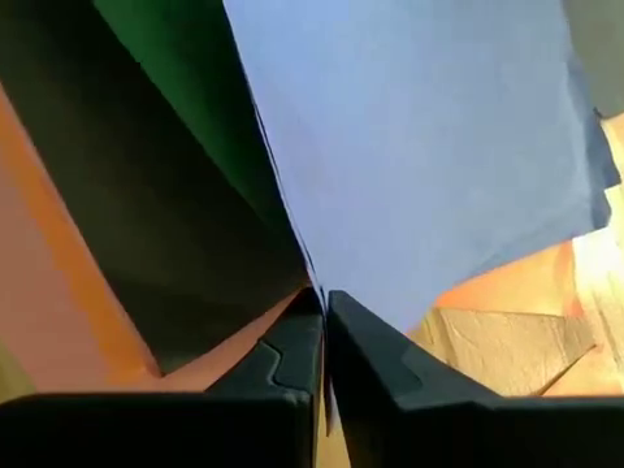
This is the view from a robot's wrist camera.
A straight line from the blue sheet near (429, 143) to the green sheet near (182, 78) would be 12.6 cm long.
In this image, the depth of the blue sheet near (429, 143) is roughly 22.2 cm.
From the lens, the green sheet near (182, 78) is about 16.4 cm away.
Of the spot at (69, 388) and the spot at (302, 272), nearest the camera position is the spot at (69, 388).
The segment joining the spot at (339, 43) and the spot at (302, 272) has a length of 11.0 cm.
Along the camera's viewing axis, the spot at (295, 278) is 17.9 cm out.
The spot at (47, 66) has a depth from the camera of 14.4 cm.
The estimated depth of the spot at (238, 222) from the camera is 17.0 cm.
